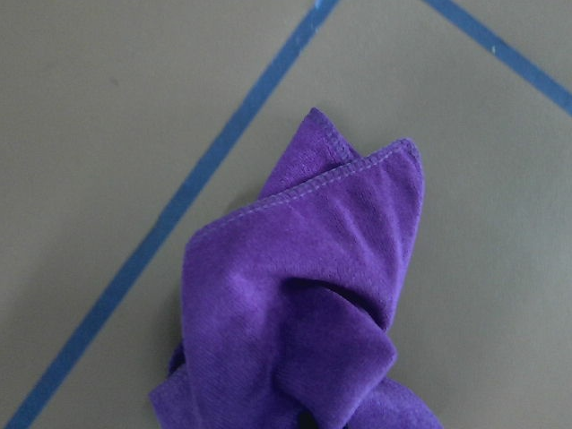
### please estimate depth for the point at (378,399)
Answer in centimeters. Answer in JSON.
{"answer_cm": 18.6}

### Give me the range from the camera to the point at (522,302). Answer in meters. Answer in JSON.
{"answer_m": 0.225}

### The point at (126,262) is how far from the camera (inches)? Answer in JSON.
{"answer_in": 8.3}

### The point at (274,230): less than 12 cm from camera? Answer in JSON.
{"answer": false}

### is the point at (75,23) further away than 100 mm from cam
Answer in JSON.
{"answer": true}

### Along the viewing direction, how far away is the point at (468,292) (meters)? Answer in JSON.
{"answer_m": 0.223}

